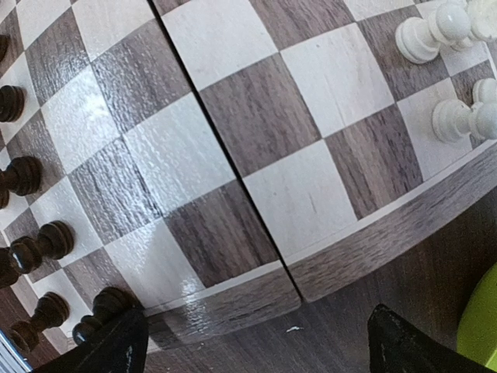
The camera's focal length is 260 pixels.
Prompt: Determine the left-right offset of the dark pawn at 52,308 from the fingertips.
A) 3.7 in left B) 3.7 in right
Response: A)

